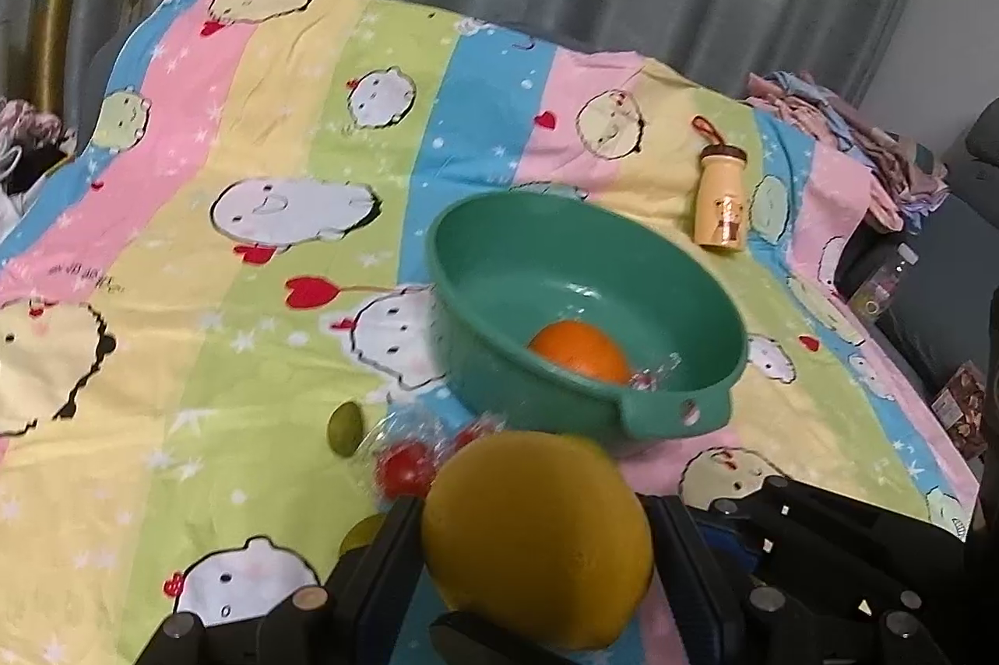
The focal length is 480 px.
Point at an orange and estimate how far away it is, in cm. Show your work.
Pixel: (573, 344)
Opposite edges: (542, 329), (632, 373)
Size in the image = √((632 - 542)² + (373 - 329)²) = 100 px
True size ≈ 5.9 cm
Distance = focal length · true size / size in the image = 480 · 5.9 / 100 = 28.3 cm
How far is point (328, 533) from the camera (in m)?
0.196
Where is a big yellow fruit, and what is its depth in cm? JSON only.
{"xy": [538, 541], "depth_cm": 9.0}
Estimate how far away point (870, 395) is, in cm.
46.6
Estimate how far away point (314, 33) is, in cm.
38.6
